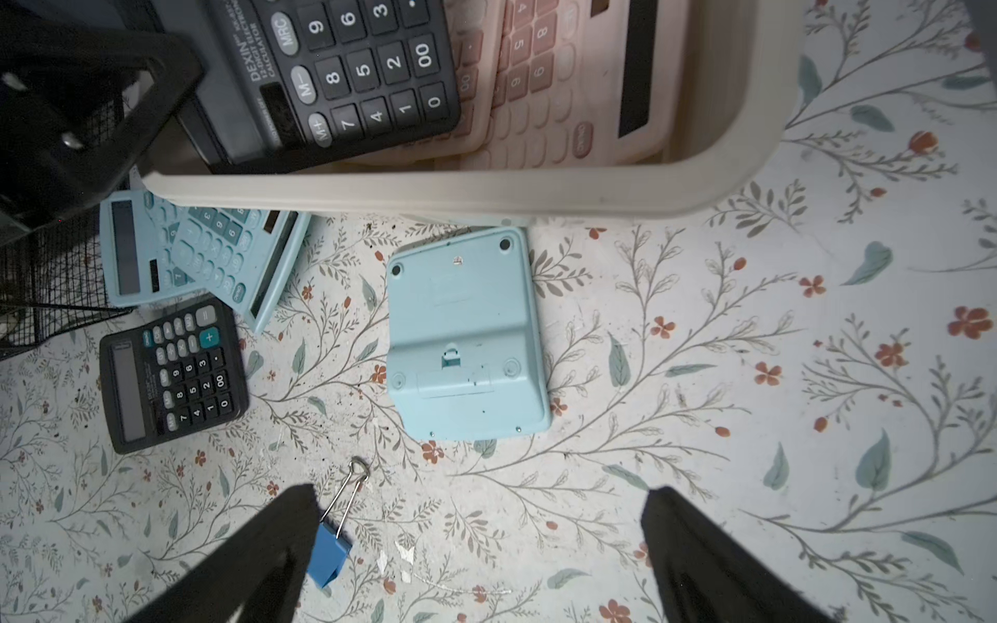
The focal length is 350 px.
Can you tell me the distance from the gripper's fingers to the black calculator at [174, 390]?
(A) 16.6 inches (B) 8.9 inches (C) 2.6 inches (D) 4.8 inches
A
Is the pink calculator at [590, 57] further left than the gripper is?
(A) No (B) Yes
A
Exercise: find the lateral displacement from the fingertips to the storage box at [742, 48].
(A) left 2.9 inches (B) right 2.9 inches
B
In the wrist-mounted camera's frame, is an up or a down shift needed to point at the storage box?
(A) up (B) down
A
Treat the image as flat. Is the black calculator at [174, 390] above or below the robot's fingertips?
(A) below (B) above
B
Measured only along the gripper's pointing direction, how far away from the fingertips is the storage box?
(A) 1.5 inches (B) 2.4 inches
B
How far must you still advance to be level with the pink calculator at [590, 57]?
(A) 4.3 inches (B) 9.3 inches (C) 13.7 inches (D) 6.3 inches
D
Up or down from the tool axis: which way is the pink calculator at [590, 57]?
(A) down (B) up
B
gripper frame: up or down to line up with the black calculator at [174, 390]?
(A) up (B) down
B
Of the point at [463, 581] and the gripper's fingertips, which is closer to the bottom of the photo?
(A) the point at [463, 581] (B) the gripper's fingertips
A
